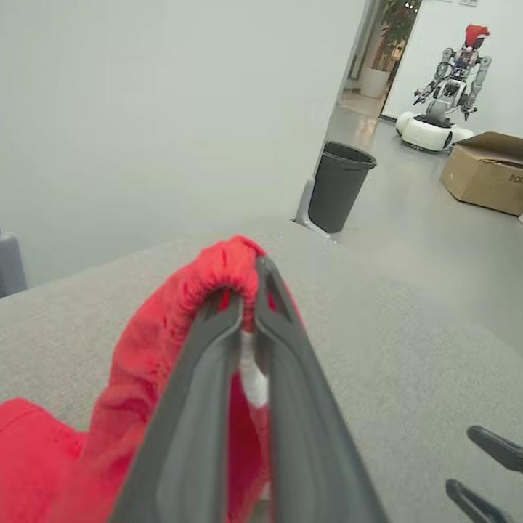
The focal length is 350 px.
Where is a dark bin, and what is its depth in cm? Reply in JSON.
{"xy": [344, 165], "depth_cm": 126.7}
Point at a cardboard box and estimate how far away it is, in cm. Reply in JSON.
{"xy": [493, 175], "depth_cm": 200.8}
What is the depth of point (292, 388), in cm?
6.4
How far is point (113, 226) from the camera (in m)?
0.83
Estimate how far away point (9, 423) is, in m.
0.23
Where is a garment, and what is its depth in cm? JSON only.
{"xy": [54, 467], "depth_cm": 20.9}
